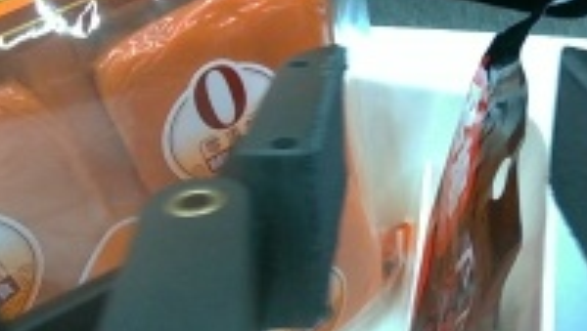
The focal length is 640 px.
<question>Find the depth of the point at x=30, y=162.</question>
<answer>5.7 in</answer>
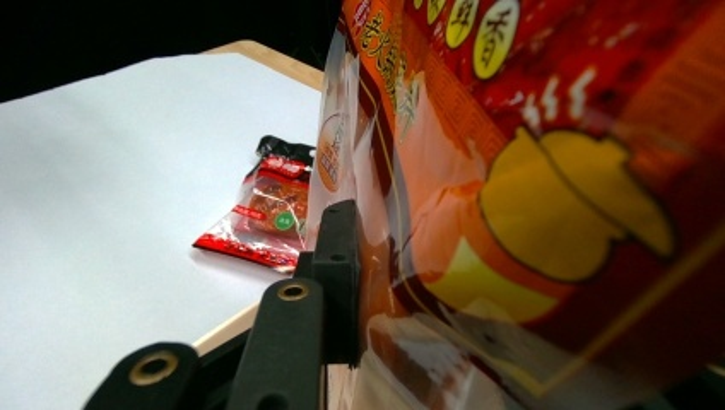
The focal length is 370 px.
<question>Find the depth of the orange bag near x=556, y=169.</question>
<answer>1.6 in</answer>
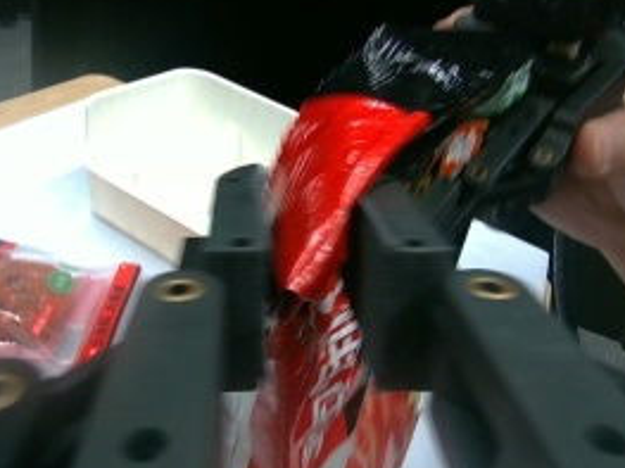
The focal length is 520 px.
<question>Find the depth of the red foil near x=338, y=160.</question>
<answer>4.0 in</answer>
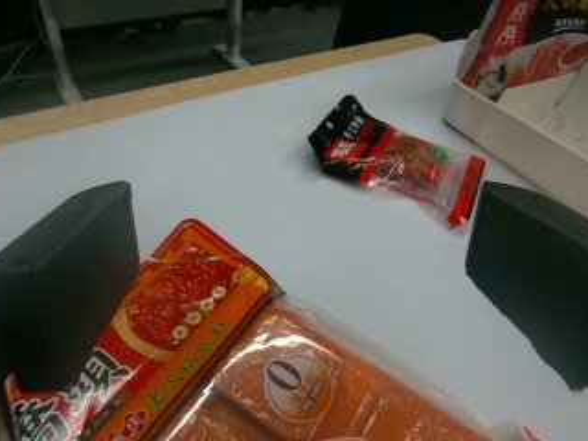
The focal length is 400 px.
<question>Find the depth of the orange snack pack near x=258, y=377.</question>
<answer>8.0 in</answer>
